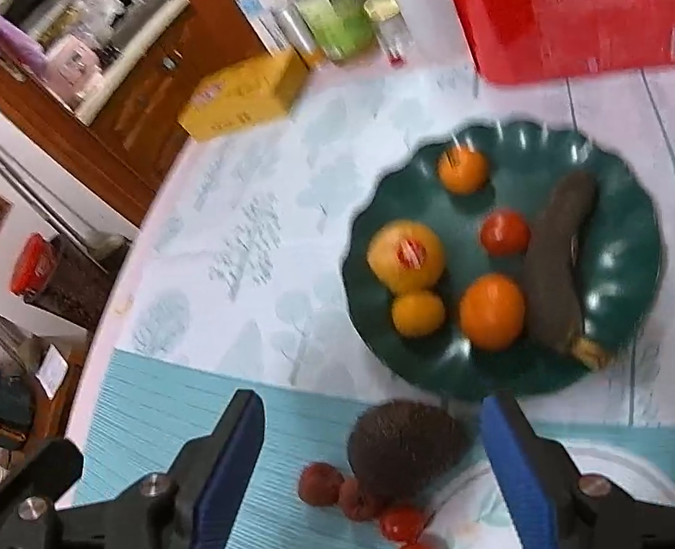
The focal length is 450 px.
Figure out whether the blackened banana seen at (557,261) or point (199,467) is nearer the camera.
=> Pretty sure it's point (199,467).
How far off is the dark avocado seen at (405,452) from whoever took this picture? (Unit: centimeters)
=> Around 23.1 cm.
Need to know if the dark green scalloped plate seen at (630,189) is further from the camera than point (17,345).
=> No.
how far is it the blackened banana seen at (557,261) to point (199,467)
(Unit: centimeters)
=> I'd say 24.8 cm.
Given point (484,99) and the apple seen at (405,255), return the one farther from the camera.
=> The more distant is point (484,99).
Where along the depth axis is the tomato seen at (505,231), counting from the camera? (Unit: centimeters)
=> About 28.9 cm from the camera.
